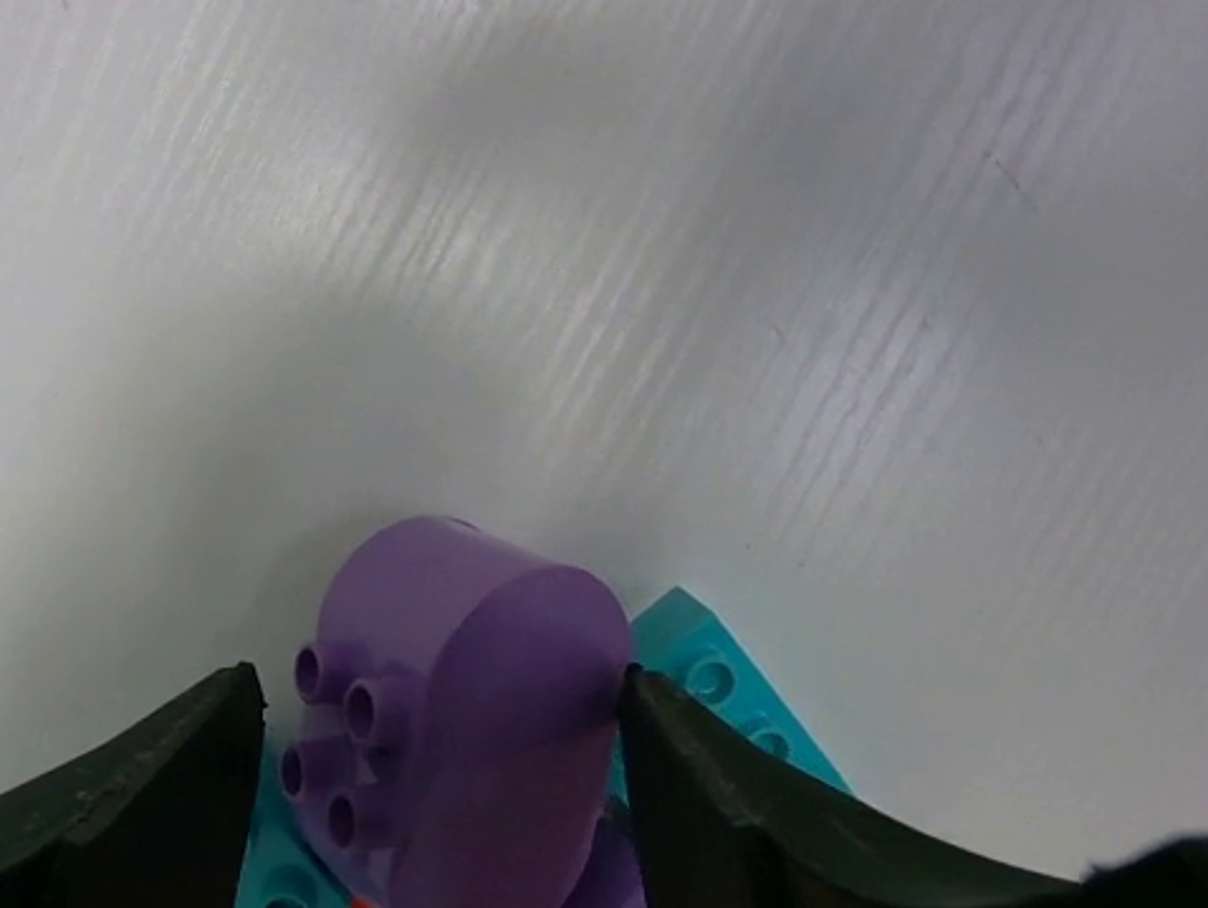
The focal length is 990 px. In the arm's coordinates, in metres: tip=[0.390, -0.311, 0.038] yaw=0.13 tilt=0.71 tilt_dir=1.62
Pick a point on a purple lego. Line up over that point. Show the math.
Purple lego: at (458, 676)
Where the gripper would land: (437, 693)
Gap right in the picture ≈ 0.003 m
Gap up in the picture ≈ 0.007 m
Picture right, in the arm's axes = (cos(yaw), sin(yaw)) = (cos(0.13), sin(0.13)) = (0.992, 0.130)
Picture up, in the arm's axes = (-sin(yaw), cos(yaw)) = (-0.130, 0.992)
Move = gap right × picture right + gap up × picture up = 0.003 × (0.992, 0.130) + 0.007 × (-0.130, 0.992) = (0.002, 0.007) m
Goal = tip + move = (0.390, -0.311) + (0.002, 0.007) = (0.392, -0.304) m
Distance to move = √(0.002² + 0.007²) = 0.007 m
Already lined up (within 0.02 m)? 0.007 < 0.02, so yes
